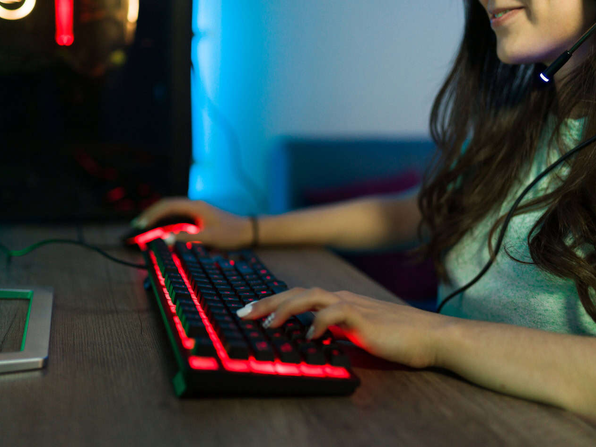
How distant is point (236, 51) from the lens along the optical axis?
165 cm

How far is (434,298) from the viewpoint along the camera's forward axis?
1669mm

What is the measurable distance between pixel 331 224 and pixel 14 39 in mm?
623

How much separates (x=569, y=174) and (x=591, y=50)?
16cm

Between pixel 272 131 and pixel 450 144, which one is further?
pixel 272 131

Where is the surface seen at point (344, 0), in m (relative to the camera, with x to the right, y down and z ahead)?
(0.13, -0.63, 1.72)

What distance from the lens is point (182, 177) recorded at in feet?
3.71

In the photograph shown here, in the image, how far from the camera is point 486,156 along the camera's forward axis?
909 millimetres

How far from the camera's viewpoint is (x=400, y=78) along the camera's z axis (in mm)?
1843

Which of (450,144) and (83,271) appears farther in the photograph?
(450,144)

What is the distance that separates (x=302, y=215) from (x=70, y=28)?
512mm

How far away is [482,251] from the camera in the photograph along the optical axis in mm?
822

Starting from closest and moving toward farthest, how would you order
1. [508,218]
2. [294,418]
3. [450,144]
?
[294,418] < [508,218] < [450,144]

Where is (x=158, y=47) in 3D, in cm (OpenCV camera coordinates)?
(-25, -32, 108)

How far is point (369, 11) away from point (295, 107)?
1.14 ft

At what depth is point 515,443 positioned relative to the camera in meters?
0.42

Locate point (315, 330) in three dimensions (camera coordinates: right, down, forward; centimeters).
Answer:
(1, 9, 52)

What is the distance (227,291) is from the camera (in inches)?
25.2

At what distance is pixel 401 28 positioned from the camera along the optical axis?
180 centimetres

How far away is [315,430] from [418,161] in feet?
4.89

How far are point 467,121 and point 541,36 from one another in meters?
0.25

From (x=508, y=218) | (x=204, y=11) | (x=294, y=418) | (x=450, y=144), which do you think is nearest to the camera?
(x=294, y=418)

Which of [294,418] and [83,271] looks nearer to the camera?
[294,418]
